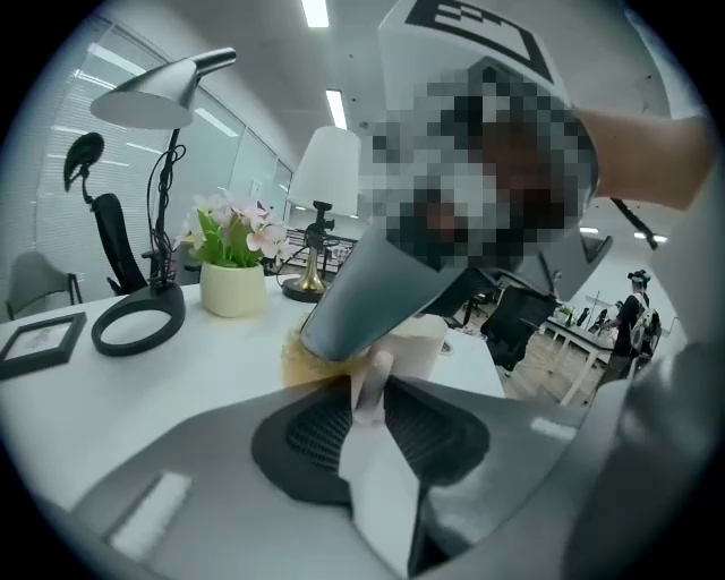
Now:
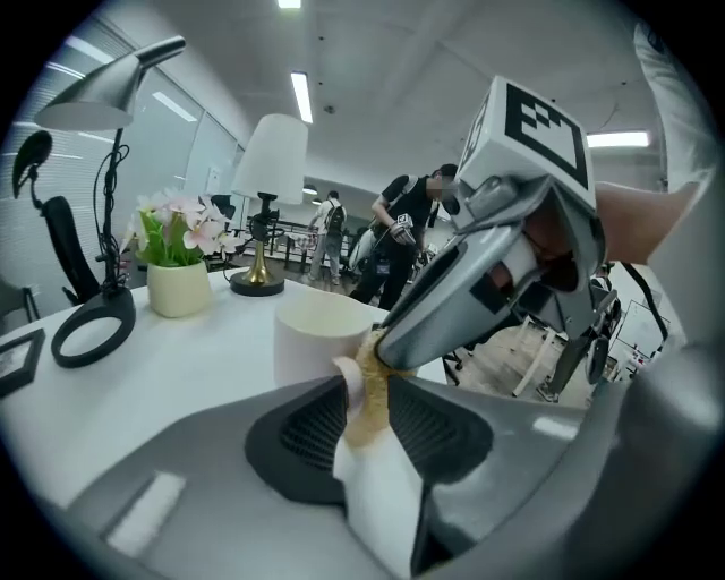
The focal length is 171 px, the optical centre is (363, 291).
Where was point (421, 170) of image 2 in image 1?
hidden
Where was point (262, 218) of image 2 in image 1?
[317, 227]
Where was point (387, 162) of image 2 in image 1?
hidden
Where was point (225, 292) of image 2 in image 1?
[278, 297]
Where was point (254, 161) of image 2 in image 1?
[309, 171]
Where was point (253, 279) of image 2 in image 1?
[305, 285]
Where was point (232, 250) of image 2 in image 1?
[287, 257]
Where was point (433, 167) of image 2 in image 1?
hidden
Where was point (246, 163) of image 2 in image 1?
[301, 173]
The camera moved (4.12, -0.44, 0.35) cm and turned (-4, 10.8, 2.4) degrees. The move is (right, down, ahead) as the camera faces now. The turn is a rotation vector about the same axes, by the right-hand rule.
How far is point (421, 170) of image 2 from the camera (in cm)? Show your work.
Same point in image 1: hidden, so can't triangulate
Depth: about 333.0 cm
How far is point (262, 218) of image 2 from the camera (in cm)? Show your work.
Same point in image 1: (317, 227)
Lens distortion: too large to triangulate
Depth: about 31.6 cm
